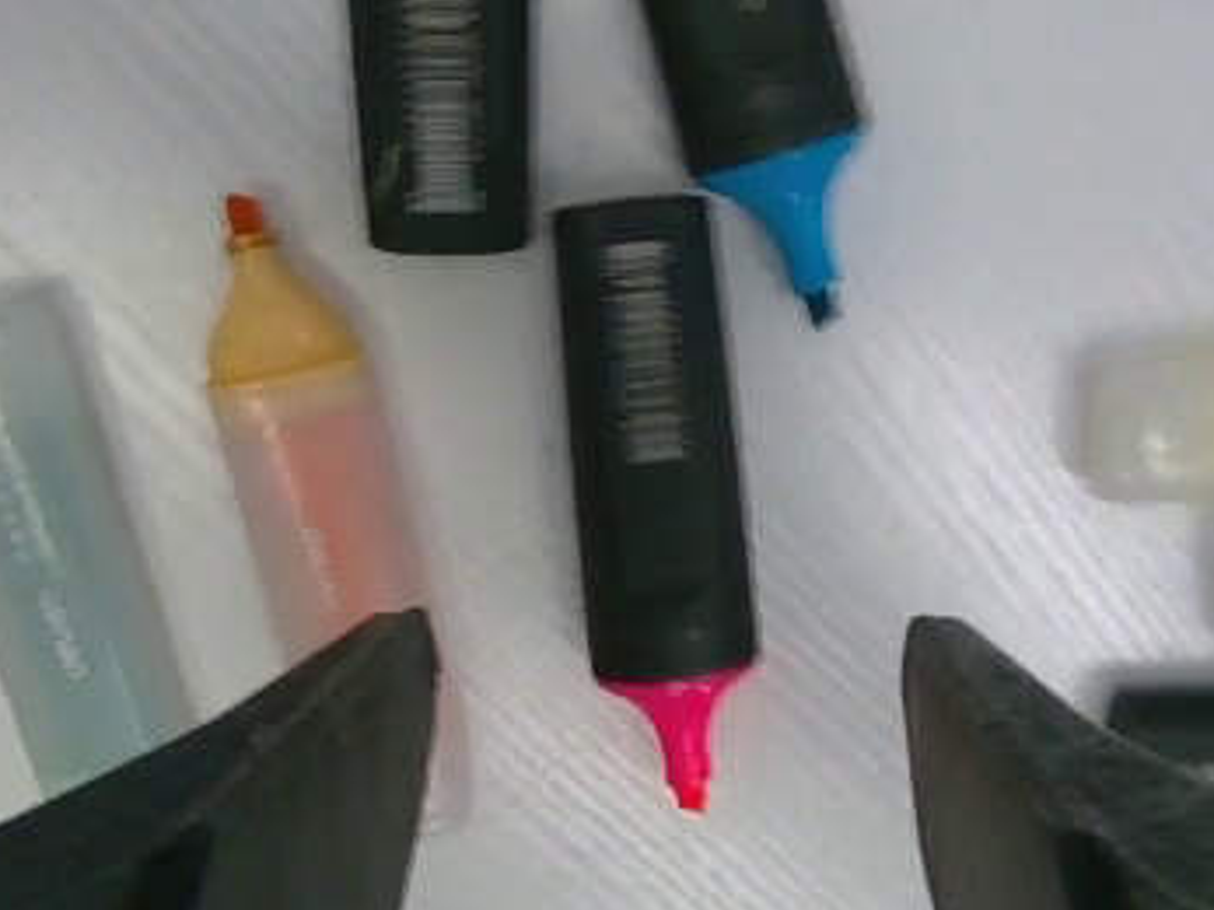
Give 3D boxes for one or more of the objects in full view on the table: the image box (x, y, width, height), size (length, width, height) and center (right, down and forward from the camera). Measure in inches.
1. pink highlighter: [556, 196, 203, 616], [3.6, 1.0, 0.6], [0.3, 0.4, 8.0] in

